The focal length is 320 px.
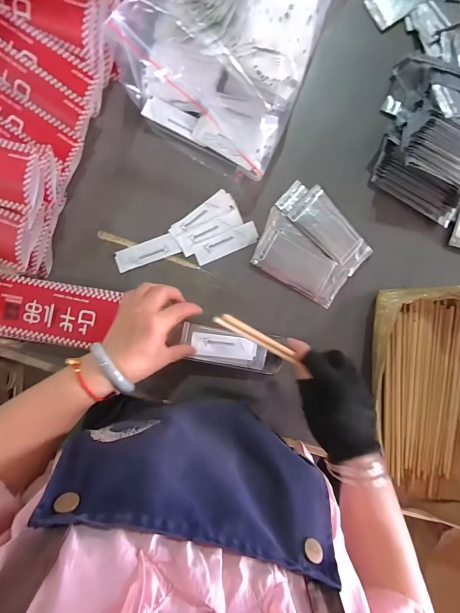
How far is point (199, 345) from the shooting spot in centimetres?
44.4

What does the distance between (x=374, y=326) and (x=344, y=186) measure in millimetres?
206

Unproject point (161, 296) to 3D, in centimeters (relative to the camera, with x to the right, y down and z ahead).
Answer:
(-8.2, -1.2, 38.6)

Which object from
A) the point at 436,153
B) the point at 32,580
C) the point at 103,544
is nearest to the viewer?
the point at 32,580

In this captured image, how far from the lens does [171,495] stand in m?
0.236

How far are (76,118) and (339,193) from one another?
0.367 m

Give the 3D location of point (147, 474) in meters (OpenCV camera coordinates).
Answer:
(-0.063, 0.129, 0.249)

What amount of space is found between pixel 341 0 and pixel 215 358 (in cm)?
52.4

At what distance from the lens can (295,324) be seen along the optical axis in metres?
0.471

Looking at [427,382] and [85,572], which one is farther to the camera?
[427,382]

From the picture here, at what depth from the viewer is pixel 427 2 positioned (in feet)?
1.441

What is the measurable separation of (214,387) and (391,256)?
31.5cm

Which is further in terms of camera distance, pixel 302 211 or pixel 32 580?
pixel 302 211

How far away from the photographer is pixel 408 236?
464mm

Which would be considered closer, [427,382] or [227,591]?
[227,591]

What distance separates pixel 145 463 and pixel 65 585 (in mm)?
85

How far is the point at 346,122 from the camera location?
468 millimetres

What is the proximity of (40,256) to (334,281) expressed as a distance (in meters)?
0.400

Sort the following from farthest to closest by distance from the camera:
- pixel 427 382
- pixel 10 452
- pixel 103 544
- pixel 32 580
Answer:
pixel 427 382 → pixel 10 452 → pixel 103 544 → pixel 32 580

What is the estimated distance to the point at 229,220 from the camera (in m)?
0.457

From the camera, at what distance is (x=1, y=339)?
42.8cm

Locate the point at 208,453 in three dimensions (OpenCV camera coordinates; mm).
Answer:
(-19, 127, 281)

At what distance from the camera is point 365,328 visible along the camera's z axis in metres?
0.473
